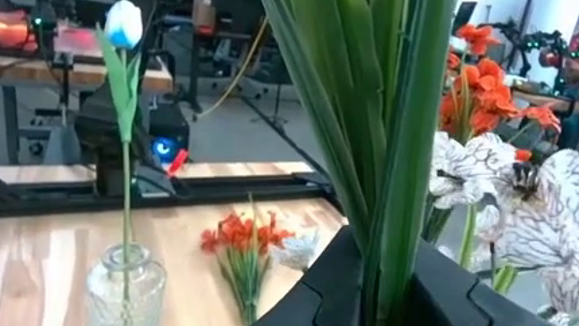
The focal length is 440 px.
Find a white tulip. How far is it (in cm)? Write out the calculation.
Position in the image: (123, 22)
Edges: (120, 47), (128, 1)
Size in the image = sqrt((128 - 120)**2 + (47 - 1)**2) = 47 px
Physical size ~ 4.7 cm
Depth = focal length * physical size / size in the image = 440 * 4.7 / 47 = 44.0 cm
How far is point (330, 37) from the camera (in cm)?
8.5
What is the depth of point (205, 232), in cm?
62.7
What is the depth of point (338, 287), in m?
0.073
